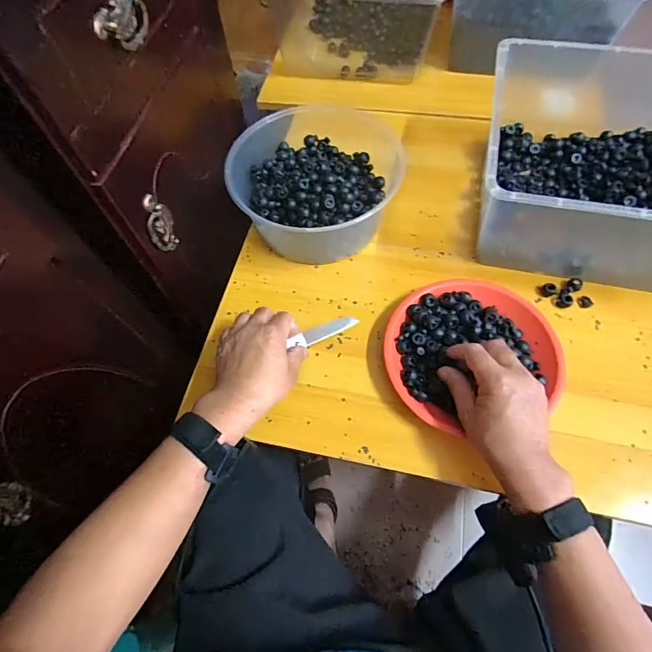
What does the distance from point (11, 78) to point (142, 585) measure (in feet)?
1.351

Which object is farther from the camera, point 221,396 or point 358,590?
point 358,590

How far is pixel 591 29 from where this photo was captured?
640mm

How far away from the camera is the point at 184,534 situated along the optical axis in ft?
1.142

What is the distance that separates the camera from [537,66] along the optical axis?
70.9 centimetres

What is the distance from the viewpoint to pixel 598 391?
45.5cm

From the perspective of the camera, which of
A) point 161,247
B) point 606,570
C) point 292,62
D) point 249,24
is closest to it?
point 606,570

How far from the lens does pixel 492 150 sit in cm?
43.9

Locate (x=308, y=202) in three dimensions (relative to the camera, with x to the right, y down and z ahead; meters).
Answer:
(-0.023, -0.168, 0.539)

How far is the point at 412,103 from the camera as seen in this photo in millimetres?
737

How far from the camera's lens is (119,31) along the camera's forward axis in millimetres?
387

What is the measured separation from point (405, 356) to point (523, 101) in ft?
1.742

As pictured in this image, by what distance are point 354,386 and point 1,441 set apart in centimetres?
37.9

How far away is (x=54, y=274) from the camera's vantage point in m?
0.429

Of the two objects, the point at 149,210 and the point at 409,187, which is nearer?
the point at 149,210

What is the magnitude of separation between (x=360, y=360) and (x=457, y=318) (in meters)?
0.125

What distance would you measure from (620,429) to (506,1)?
658mm

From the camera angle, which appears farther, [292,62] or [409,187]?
[292,62]

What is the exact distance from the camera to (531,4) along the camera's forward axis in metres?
0.626

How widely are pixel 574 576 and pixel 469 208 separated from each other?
453 millimetres

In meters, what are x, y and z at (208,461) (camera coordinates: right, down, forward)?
(-0.105, 0.121, 0.355)

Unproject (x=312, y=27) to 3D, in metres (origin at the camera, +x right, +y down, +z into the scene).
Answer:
(-0.026, -0.584, 0.778)

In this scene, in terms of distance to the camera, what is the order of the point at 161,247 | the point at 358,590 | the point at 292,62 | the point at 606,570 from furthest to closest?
the point at 292,62, the point at 161,247, the point at 358,590, the point at 606,570
